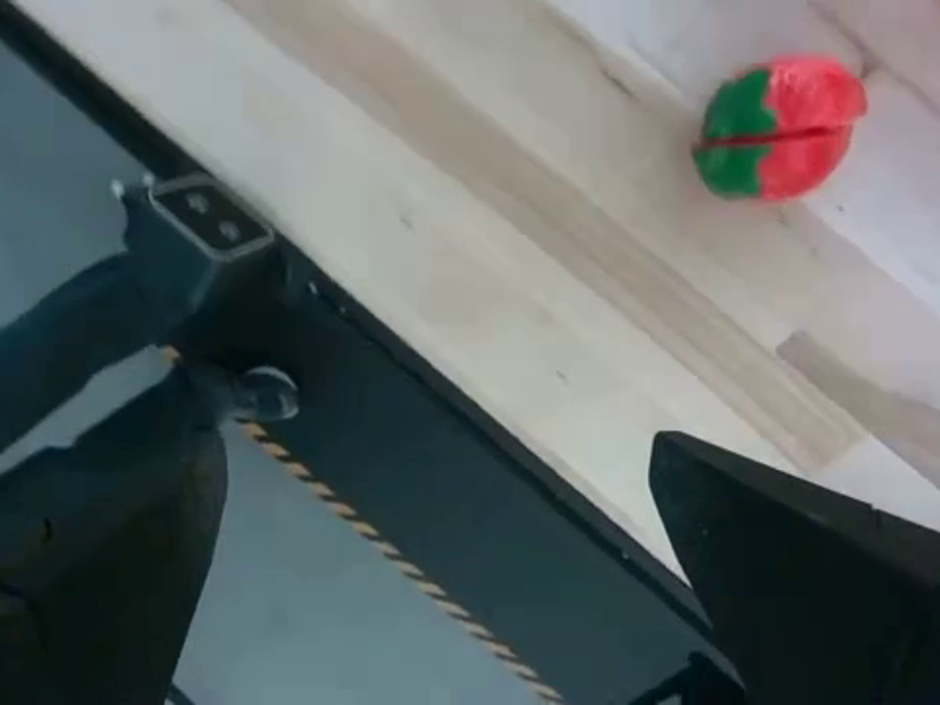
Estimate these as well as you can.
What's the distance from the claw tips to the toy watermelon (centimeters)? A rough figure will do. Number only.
15
